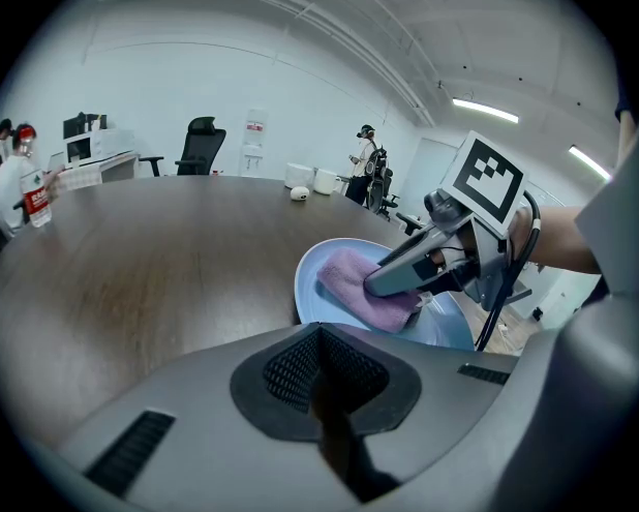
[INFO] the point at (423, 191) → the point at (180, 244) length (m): 5.18
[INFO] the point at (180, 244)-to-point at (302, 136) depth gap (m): 1.98
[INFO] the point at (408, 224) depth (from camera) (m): 0.91
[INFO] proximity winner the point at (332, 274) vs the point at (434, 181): point at (332, 274)
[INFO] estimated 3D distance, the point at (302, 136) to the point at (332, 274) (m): 2.82
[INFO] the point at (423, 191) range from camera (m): 3.83
